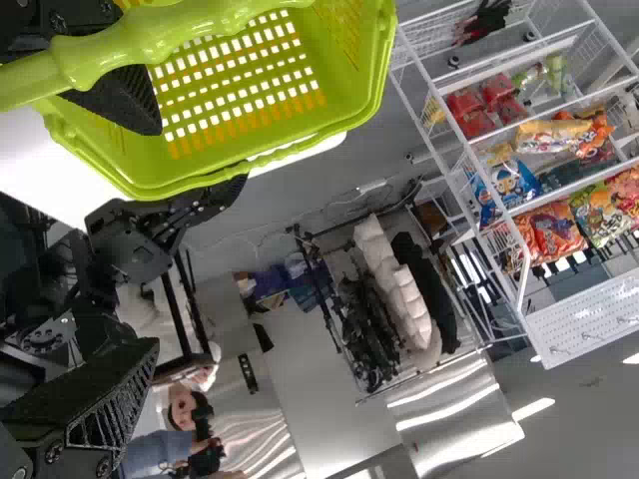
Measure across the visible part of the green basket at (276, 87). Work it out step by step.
Real size ≈ 25.0 cm
Edge pixels: (81, 158), (393, 35)
Apparent size = √((393 - 81)² + (158 - 35)²) = 335 px
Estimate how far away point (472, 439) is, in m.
3.424
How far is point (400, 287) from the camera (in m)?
3.092
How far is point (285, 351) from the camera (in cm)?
484.6
